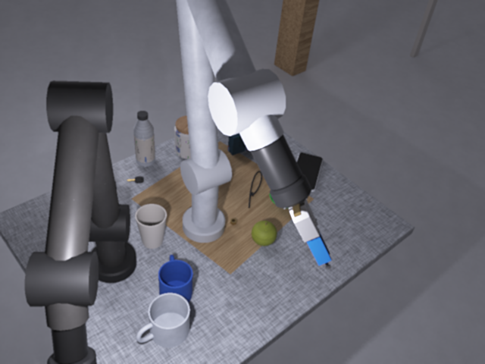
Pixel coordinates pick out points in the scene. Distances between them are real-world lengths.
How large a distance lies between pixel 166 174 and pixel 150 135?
0.414 feet

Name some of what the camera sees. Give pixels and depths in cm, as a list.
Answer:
- cup (151, 218): 124.3 cm

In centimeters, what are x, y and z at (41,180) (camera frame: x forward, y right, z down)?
(252.3, -102.4, -1.0)

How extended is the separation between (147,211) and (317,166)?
1.819ft

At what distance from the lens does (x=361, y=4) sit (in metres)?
4.456

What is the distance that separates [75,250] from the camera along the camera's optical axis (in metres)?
0.748

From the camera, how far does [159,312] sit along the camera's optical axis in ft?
3.583

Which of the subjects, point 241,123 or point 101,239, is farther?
point 101,239

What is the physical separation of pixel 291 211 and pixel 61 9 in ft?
12.196

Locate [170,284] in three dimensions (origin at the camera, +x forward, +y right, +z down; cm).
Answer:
(116.2, -17.0, 24.1)

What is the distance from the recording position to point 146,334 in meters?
1.069

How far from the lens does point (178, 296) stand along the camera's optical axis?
3.472 ft

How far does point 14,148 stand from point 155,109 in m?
0.833

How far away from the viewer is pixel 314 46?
3800mm

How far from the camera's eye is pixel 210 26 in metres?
0.808

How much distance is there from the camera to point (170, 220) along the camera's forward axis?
1.312 metres

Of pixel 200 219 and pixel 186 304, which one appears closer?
pixel 186 304

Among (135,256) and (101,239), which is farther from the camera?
(135,256)
